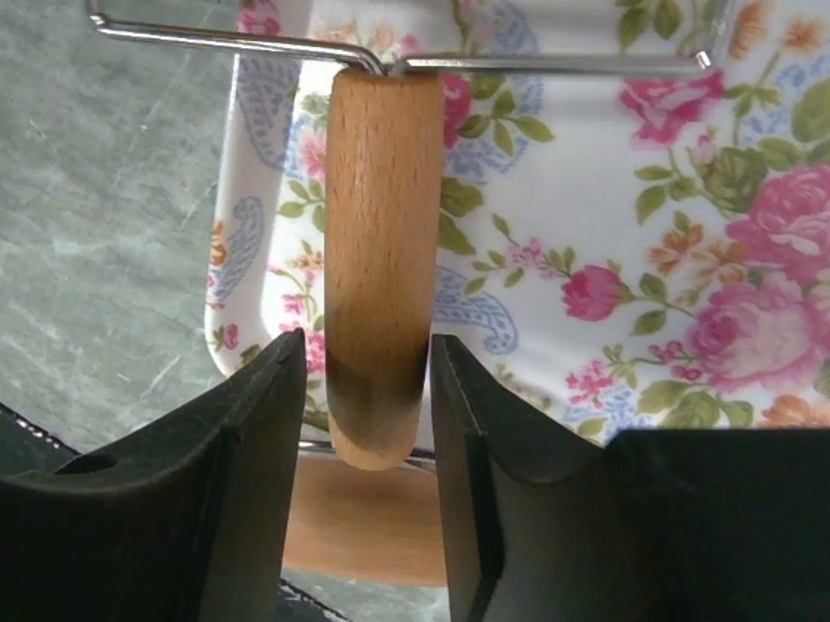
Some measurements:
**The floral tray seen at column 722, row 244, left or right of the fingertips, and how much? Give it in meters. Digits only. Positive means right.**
+0.080

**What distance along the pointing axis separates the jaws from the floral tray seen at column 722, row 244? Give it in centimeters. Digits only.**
1.5

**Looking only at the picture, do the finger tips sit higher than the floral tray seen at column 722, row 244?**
no

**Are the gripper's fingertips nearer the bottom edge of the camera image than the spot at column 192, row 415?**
no

